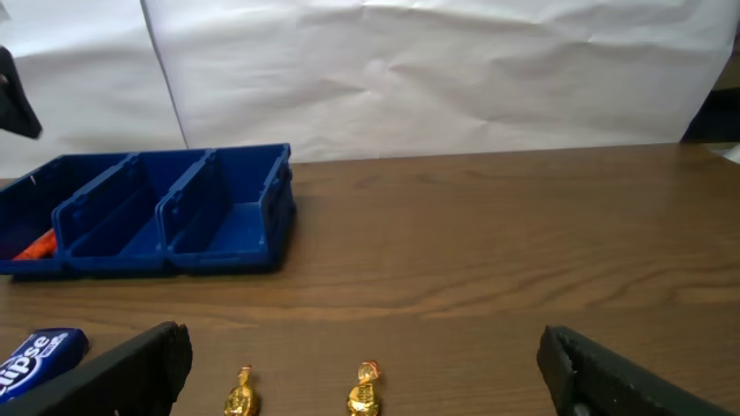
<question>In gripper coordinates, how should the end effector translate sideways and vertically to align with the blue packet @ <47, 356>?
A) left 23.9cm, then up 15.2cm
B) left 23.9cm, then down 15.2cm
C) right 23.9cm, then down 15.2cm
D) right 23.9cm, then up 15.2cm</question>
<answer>B)</answer>
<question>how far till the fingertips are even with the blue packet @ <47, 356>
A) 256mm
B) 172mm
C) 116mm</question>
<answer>C)</answer>
